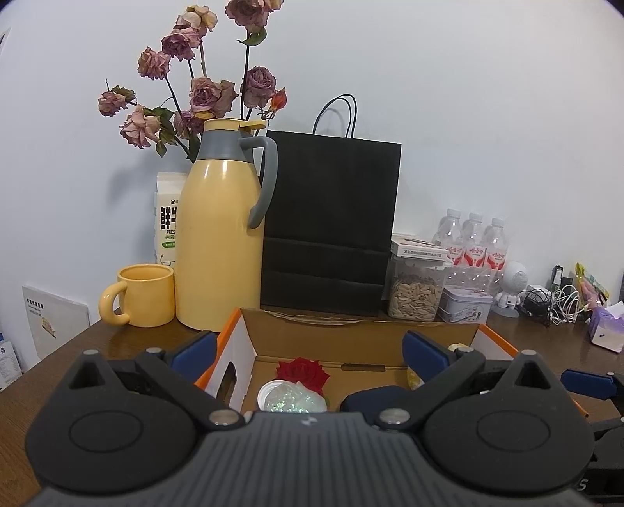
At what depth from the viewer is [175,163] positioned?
611 mm

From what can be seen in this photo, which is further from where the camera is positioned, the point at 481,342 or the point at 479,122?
the point at 479,122

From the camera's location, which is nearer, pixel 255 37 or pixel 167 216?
pixel 255 37

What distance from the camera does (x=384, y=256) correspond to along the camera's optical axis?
518 mm

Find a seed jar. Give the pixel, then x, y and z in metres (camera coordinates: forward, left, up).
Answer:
[415,296], at (0.521, -0.197, -0.068)

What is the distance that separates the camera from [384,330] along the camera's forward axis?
346 mm

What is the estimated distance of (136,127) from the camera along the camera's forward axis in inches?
14.67

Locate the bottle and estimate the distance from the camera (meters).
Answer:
[291,400], 0.198 meters

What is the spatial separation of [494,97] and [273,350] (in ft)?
2.48

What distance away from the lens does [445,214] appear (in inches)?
24.15

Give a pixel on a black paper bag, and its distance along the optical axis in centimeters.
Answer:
(331,226), 52.1 centimeters

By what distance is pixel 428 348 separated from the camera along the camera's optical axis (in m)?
0.11

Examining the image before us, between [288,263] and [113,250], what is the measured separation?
51.1 centimetres

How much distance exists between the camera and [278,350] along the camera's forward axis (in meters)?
0.35

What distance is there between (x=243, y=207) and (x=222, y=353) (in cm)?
21.2

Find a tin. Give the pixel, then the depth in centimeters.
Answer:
(463, 310), 51.3 centimeters

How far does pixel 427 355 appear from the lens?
0.11 m

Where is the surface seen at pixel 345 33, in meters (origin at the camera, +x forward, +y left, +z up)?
(0.529, -0.083, 0.535)

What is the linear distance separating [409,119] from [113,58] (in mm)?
840

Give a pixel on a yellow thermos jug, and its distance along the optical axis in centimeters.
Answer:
[222,234], 38.1 centimeters

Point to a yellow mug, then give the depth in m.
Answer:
[144,296], 0.374 m

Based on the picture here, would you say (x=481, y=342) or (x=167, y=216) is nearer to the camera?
(x=481, y=342)

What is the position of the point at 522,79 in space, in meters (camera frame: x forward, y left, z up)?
(0.515, -0.577, 0.493)
